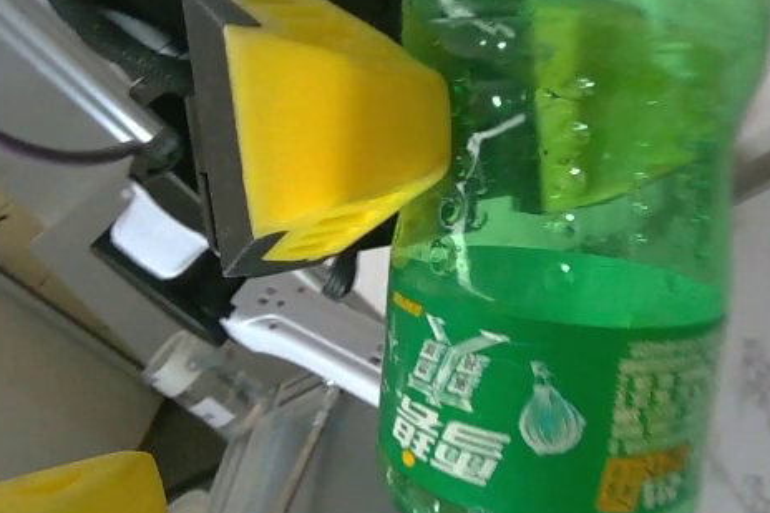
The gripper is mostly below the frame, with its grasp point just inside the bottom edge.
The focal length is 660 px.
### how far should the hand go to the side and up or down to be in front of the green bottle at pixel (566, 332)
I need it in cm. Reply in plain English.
To face the green bottle head-on, the hand should translate 1.1 cm right and 2.1 cm up.

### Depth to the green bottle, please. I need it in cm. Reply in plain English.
The green bottle has a depth from the camera of 9.3 cm.

